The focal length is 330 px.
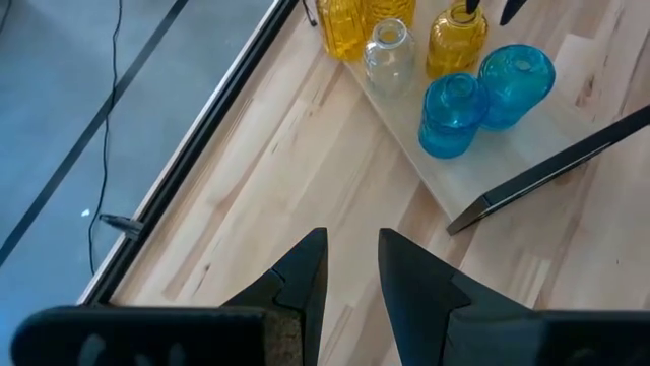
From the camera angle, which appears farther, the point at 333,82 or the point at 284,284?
the point at 333,82

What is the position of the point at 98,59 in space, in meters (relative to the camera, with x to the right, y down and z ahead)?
(-1.280, -0.705, 1.818)

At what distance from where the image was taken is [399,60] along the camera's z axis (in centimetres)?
35.9

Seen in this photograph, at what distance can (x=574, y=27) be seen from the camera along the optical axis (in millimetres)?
457

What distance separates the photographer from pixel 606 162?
40.0cm

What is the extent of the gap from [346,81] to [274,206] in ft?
0.72

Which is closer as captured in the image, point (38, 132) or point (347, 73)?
point (347, 73)

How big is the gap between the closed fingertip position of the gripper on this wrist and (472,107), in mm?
253

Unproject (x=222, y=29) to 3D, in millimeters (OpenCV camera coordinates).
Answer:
(-540, -807, 1696)

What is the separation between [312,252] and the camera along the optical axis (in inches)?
3.30

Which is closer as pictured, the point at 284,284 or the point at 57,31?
the point at 284,284

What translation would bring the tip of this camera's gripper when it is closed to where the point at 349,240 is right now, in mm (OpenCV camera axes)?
(20, 53, 324)

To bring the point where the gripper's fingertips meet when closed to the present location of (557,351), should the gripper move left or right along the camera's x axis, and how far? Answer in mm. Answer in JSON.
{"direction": "right", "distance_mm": 16}

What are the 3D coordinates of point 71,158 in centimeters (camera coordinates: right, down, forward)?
(-130.0, -14.1, 165.6)

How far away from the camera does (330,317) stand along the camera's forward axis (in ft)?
1.35

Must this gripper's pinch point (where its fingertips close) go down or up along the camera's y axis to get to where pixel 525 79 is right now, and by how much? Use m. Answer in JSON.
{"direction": "up", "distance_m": 0.119}

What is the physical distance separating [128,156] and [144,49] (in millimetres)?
621

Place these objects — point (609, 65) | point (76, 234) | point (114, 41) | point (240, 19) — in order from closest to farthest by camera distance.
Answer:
point (609, 65), point (76, 234), point (240, 19), point (114, 41)

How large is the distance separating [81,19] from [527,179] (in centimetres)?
253.2

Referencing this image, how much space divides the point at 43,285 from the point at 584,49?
2045 mm

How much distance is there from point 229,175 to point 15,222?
1793 mm

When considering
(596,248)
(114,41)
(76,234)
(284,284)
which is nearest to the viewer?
(284,284)

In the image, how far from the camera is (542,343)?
0.127ft

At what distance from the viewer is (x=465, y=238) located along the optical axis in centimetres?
40.7

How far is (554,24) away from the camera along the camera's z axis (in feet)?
1.52

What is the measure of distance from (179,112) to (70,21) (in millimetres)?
1078

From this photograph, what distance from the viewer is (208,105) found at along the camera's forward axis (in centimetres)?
52.2
